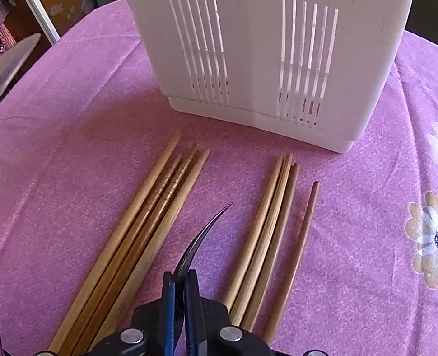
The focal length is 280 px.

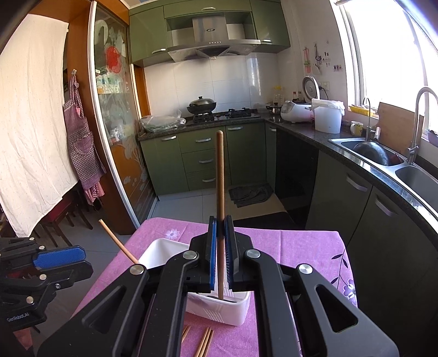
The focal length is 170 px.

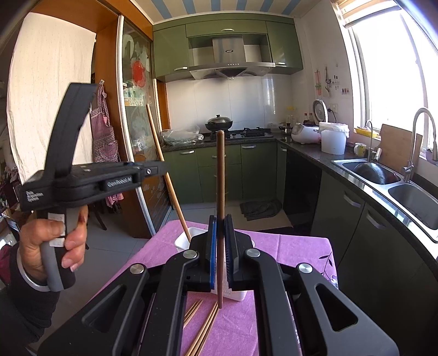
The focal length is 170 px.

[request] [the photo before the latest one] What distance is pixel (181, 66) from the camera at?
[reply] I'd say 1705 millimetres.
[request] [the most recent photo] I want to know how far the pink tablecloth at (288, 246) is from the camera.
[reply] The camera is 449 millimetres from the pink tablecloth at (288, 246).
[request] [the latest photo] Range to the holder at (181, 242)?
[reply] Around 312 millimetres.
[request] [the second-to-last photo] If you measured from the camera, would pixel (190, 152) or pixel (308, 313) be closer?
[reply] Pretty sure it's pixel (308, 313).
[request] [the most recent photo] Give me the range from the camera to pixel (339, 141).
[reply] Estimated at 950 millimetres.
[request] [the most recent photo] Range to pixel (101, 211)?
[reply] It's roughly 2119 millimetres from the lens.
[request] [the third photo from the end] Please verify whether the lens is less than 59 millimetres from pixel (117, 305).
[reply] No
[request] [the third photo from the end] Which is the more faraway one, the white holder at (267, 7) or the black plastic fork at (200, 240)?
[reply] I think the black plastic fork.
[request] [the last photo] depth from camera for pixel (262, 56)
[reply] Depth: 1736 millimetres.
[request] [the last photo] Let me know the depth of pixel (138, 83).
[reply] The camera is 1295 millimetres from pixel (138, 83).
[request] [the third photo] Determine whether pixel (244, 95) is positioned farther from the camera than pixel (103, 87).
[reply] Yes
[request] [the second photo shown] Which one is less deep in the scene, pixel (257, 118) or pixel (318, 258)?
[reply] The closer one is pixel (318, 258).
